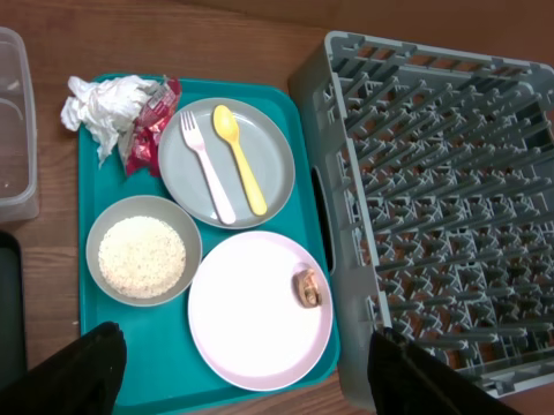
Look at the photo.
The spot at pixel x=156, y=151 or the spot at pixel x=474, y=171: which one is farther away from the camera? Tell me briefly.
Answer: The spot at pixel x=474, y=171 is deeper.
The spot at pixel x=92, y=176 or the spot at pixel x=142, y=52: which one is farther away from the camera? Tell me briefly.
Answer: The spot at pixel x=142, y=52 is deeper.
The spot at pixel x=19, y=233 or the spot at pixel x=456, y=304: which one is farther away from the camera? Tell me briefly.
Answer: The spot at pixel x=456, y=304 is deeper.
